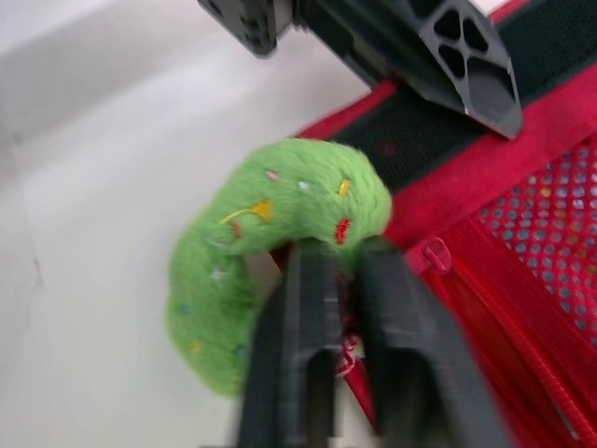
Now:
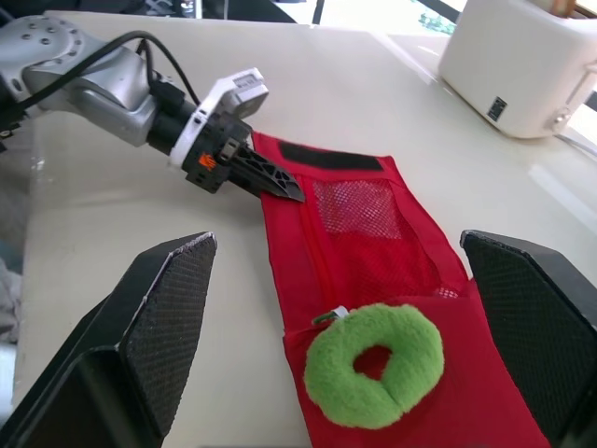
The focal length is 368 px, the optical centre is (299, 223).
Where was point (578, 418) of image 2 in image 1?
on the gripper
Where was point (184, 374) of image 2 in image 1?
on the gripper
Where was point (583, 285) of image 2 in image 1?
on the gripper
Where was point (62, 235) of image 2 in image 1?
[0, 130]
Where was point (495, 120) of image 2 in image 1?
out of view
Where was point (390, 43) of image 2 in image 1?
out of view
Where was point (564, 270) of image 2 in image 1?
on the gripper
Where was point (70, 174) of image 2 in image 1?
out of view
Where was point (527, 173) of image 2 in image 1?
out of view
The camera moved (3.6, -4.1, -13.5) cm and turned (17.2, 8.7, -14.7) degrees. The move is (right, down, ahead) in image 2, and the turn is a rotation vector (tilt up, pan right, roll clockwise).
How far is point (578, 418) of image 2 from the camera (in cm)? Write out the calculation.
Match in image 1: it moves with the camera, so can't triangulate
Depth ≈ 6.2 cm
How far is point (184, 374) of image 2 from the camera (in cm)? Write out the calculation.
Match in image 1: it moves with the camera, so can't triangulate
Depth ≈ 7.7 cm
